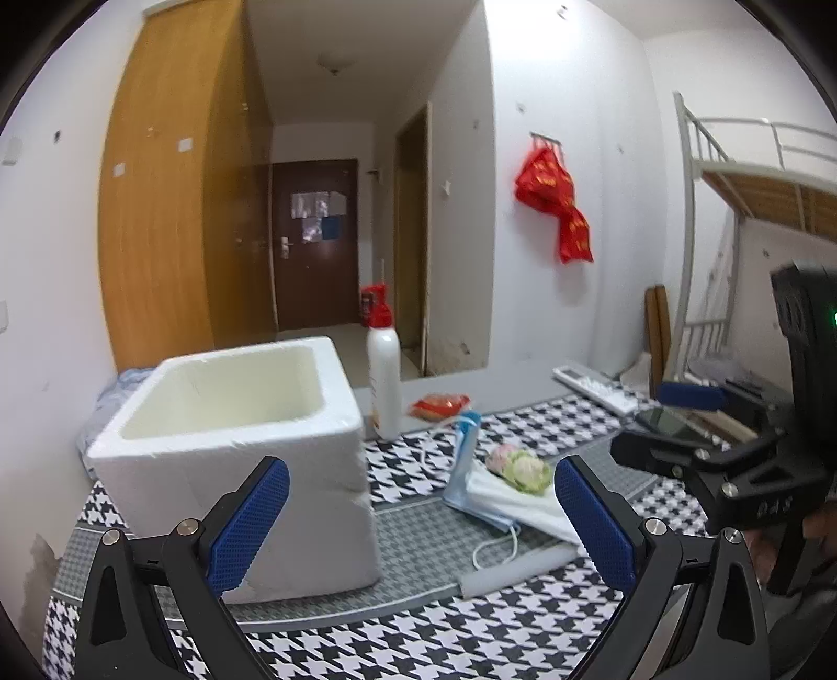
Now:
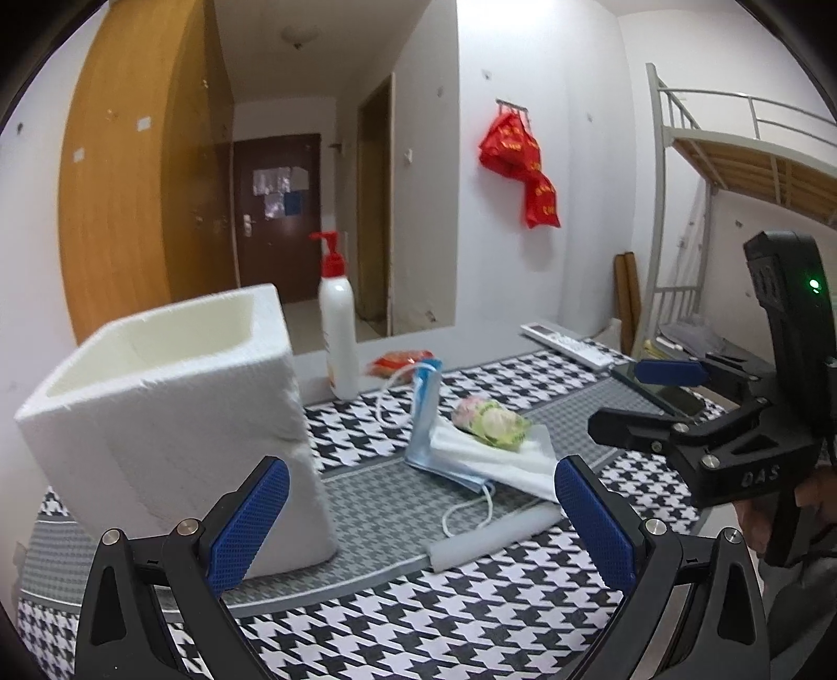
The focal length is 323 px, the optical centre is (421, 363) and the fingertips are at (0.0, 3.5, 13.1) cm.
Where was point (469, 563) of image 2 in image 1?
[493, 592]
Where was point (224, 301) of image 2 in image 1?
[283, 351]
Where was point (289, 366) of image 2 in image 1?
[360, 434]
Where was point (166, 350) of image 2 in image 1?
[228, 391]
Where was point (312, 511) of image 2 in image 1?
[364, 545]
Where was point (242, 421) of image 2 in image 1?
[319, 477]
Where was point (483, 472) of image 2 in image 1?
[511, 514]
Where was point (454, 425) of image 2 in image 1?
[488, 469]
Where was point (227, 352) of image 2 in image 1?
[307, 419]
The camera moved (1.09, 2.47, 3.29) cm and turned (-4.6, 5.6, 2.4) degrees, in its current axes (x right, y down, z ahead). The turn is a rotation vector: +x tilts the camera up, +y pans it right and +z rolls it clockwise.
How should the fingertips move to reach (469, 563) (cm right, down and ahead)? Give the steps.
Same point in image 1: (493, 592)
Lens distortion: too large to triangulate
Depth by eye: about 19.4 cm
Right of the camera: about 3.4 cm
Down from the camera: about 14.0 cm
From the fingertips = (right, down, depth) - fingertips = (3.4, 14.0, 19.4) - (0.0, 3.5, 13.1) = (3.4, 10.5, 6.3) cm
Is that point where the fingertips would close? no
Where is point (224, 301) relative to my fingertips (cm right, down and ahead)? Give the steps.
Same point in image 1: (283, 351)
Lens distortion: too large to triangulate
Depth by eye: about 23.1 cm
Right of the camera: about -16.6 cm
Down from the camera: about -5.3 cm
From the fingertips = (right, down, depth) - fingertips = (-16.6, -5.3, 23.1) - (0.0, 3.5, 13.1) = (-16.6, -8.8, 10.0) cm
Is that point where the fingertips would close? no
